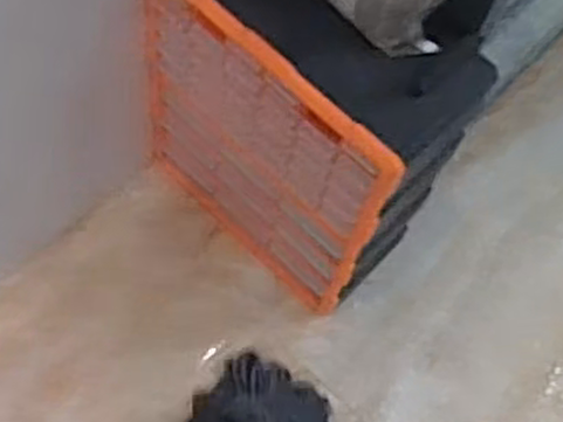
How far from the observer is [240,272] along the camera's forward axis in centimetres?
133.4

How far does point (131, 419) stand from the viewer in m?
1.207

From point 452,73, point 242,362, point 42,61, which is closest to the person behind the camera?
point 452,73

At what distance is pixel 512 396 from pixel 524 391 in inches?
0.85

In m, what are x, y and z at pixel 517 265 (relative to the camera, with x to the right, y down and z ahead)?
(0.372, 0.088, 1.390)

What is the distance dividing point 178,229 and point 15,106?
1.058ft

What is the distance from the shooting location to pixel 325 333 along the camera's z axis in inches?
51.08

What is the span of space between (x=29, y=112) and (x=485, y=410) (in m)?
0.792

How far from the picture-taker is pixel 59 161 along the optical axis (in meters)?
1.264

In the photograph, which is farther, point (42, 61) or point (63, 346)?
point (63, 346)

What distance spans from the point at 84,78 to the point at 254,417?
1.707 ft

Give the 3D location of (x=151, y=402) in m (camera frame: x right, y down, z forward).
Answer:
(-0.184, 0.271, 1.216)

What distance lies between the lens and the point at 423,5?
90.8cm

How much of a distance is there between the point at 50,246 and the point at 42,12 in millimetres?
389

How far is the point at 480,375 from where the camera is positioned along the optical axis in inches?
52.67

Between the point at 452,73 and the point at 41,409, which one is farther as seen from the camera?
the point at 41,409

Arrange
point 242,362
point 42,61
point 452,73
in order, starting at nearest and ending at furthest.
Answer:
point 452,73 → point 42,61 → point 242,362

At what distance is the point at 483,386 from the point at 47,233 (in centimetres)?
70.6

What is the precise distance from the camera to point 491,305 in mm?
1369

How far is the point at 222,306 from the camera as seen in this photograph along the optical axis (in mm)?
1330

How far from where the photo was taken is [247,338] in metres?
1.314

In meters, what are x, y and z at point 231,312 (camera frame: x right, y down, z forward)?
(-0.077, 0.155, 1.325)

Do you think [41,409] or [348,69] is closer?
[348,69]
